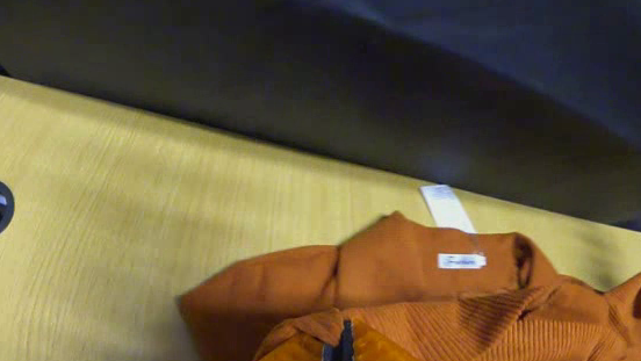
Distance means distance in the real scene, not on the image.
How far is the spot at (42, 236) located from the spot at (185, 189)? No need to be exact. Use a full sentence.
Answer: A string stretched from the spot at (42, 236) to the spot at (185, 189) would measure 4 in.
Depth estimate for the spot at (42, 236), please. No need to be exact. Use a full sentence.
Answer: The camera is separated from the spot at (42, 236) by 7 in.
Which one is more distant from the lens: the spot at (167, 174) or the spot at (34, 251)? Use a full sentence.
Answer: Of the spot at (167, 174) and the spot at (34, 251), the more remote from the camera is the spot at (167, 174).
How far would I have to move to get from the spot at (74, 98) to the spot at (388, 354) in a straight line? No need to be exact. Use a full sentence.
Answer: From the spot at (74, 98) to the spot at (388, 354) it is 12 in.
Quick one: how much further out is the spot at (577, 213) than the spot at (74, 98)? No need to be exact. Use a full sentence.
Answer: Depth-wise, the spot at (577, 213) exceeds the spot at (74, 98) by 6 in.
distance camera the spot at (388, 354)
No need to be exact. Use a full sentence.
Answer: Relative to the camera, the spot at (388, 354) sits at a depth of 4 in.
